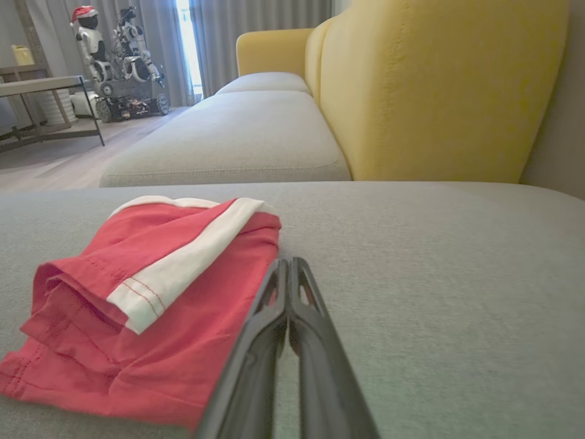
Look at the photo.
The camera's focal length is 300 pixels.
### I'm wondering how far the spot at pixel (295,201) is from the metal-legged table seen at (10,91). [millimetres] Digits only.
2198

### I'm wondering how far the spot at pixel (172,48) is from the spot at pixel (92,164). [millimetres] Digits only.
2207

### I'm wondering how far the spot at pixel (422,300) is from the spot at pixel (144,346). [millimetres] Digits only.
186

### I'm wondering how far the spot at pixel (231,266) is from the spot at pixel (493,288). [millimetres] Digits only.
199

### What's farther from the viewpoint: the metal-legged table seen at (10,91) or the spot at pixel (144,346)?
metal-legged table seen at (10,91)

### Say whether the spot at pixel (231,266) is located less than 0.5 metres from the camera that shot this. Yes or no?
Yes.

